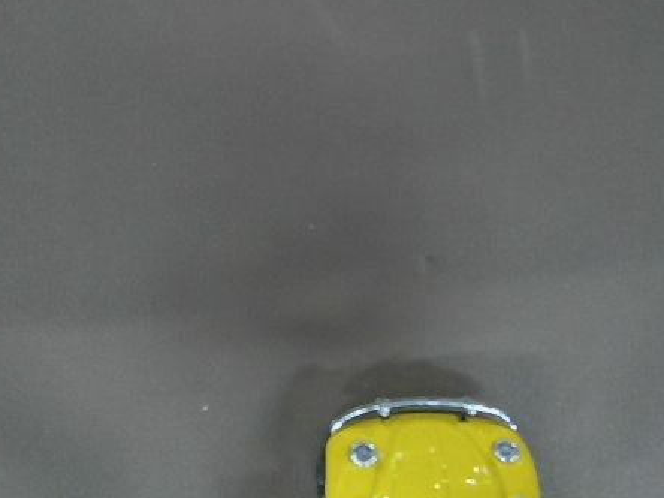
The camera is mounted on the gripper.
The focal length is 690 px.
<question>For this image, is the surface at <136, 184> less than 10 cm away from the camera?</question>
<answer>no</answer>
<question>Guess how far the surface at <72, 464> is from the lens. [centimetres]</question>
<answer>16.0 cm</answer>
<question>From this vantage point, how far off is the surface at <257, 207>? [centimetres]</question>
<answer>15.9 cm</answer>
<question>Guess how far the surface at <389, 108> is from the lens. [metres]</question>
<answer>0.160 m</answer>
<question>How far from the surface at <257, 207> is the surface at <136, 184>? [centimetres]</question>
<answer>2.7 cm</answer>
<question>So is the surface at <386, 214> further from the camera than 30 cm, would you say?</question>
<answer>no</answer>
